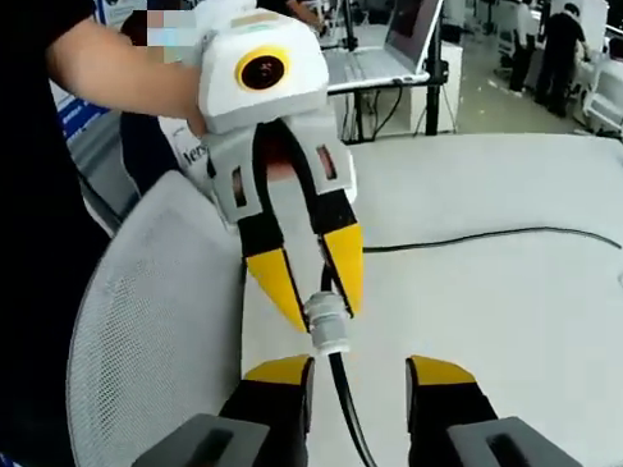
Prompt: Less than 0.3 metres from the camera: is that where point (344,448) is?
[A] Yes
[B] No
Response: A

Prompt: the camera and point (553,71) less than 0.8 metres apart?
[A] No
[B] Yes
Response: A

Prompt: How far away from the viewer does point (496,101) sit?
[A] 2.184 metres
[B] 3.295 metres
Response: A

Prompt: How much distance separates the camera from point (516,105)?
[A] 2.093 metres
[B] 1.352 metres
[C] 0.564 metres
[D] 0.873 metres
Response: A

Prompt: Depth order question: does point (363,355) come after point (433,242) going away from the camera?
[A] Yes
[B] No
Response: B

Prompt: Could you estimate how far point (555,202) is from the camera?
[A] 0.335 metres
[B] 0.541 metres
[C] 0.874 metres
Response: A

